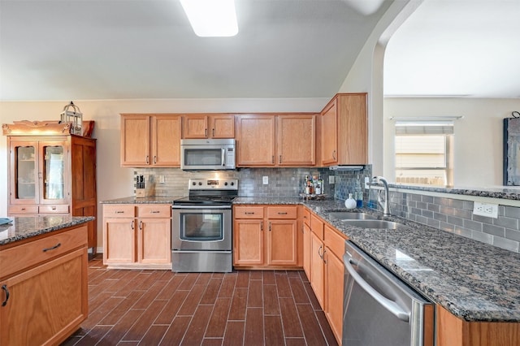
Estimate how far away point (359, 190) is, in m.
2.415
